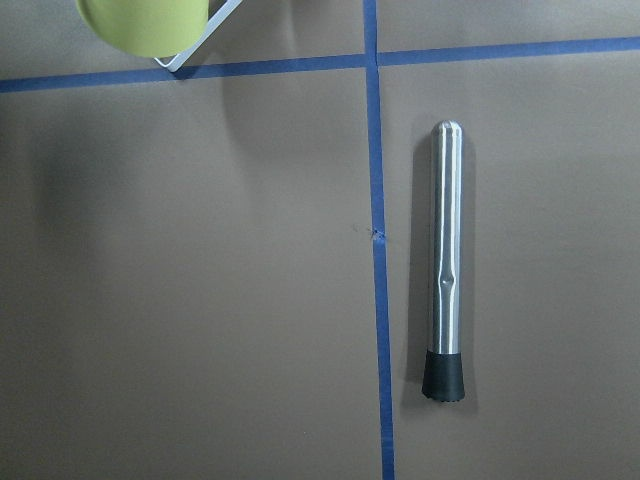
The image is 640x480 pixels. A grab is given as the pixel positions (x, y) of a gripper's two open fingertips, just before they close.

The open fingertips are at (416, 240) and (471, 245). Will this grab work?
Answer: Yes

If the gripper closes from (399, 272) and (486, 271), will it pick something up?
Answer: Yes

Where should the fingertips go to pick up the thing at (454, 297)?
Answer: [[414, 258], [473, 260]]

